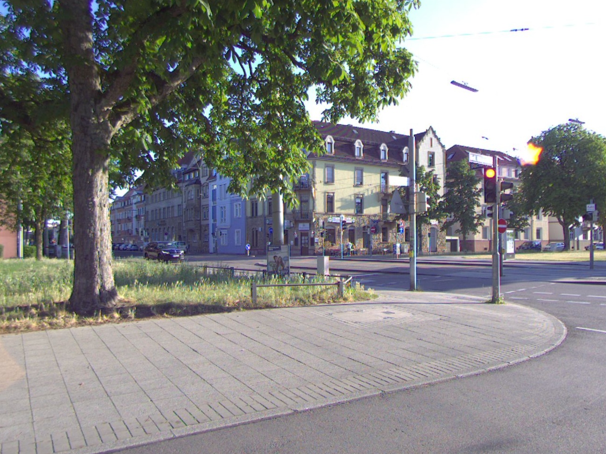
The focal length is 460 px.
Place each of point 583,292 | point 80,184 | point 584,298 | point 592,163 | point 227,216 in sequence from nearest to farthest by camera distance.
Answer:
point 80,184, point 584,298, point 583,292, point 592,163, point 227,216

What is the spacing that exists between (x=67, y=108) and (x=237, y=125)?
4491 mm

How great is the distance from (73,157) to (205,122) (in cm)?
400

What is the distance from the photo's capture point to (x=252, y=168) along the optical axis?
11968 mm

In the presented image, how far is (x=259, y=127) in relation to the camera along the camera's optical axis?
11983 mm

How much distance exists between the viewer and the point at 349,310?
844 centimetres

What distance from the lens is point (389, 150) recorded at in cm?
6372

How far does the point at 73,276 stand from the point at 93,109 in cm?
266

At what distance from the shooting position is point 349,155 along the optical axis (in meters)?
58.6

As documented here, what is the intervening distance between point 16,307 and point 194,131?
658 cm

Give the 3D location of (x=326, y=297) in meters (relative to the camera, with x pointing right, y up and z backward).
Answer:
(0.49, -1.42, -9.72)

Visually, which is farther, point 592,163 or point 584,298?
point 592,163

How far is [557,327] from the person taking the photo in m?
7.54

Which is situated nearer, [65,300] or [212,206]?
[65,300]

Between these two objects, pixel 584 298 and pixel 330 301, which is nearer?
pixel 330 301

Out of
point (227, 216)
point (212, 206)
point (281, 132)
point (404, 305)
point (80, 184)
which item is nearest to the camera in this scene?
point (80, 184)

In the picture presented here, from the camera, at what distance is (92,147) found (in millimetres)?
7640

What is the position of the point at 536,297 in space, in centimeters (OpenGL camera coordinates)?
(591, -172, -1170)

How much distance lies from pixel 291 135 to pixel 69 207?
5.89 meters

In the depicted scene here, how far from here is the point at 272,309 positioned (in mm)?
8306

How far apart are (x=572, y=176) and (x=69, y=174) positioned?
62.1 meters

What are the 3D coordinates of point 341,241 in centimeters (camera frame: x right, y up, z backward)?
(484, -172, -5787)

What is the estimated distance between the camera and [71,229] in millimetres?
7634
